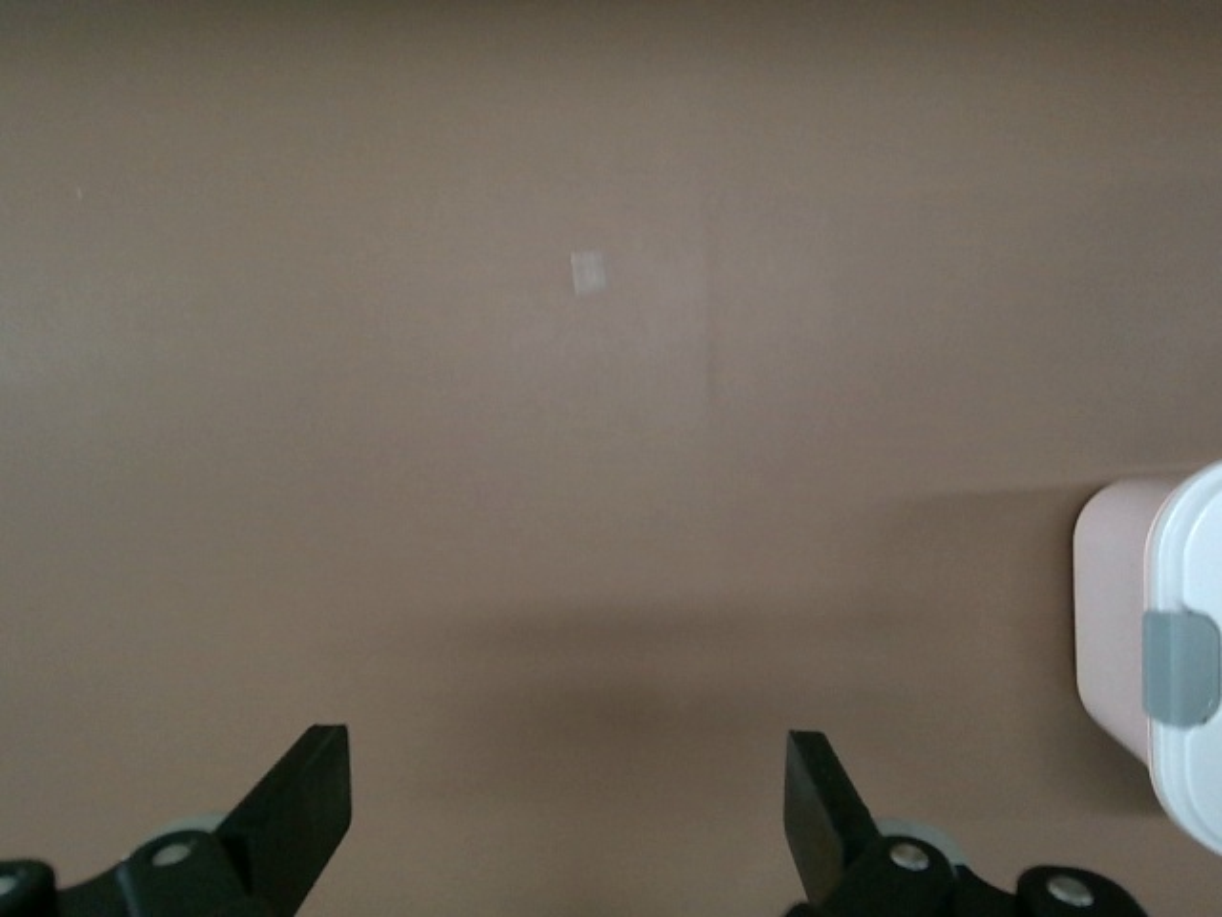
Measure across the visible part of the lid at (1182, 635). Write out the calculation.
Actual size ≈ 20.3 cm
Endpoints: (1182, 484), (1182, 828)
Size in pixels = 828 - 484 = 344 px
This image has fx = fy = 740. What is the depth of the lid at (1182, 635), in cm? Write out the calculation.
Depth = focal length · actual size / size in pixels = 740 · 20.3 / 344 = 43.7 cm
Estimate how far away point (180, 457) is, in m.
0.594
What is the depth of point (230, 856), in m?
0.111
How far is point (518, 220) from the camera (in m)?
0.564
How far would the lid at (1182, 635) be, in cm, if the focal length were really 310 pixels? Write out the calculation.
Depth = focal length · actual size / size in pixels = 310 · 20.3 / 344 = 18.3 cm
